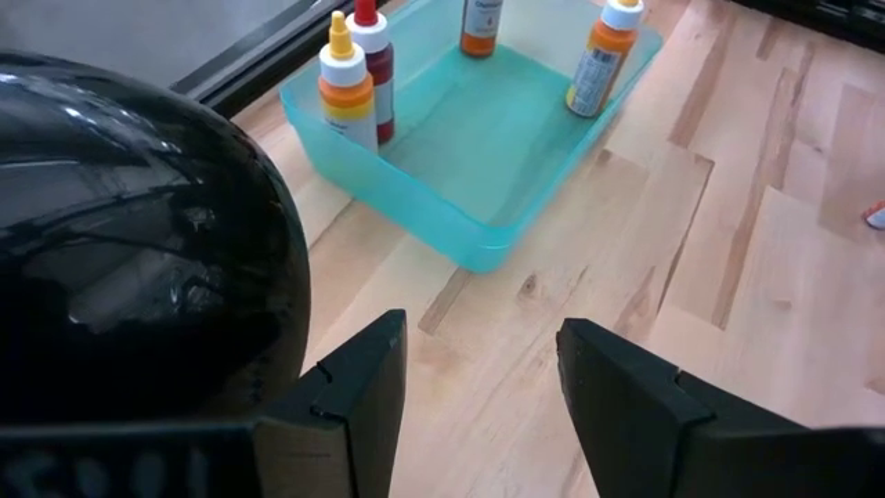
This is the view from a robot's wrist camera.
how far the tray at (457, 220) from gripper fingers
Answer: 0.158 meters.
